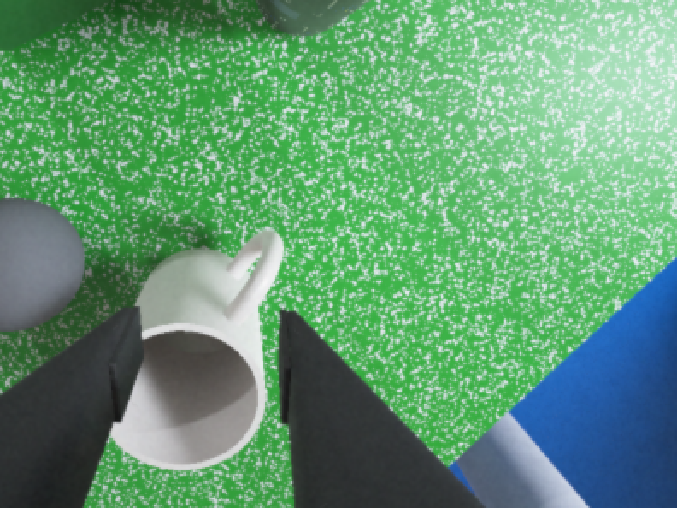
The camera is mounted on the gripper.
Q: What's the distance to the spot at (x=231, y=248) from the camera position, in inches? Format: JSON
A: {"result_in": 11.0}
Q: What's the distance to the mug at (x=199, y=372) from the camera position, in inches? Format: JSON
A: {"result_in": 10.8}
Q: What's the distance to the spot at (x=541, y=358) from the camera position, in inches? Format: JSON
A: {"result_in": 13.6}
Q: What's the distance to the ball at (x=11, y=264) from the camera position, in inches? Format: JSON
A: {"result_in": 7.7}
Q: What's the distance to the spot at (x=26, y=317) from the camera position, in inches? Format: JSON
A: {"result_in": 8.2}
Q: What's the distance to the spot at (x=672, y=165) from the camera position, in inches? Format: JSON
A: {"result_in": 12.5}
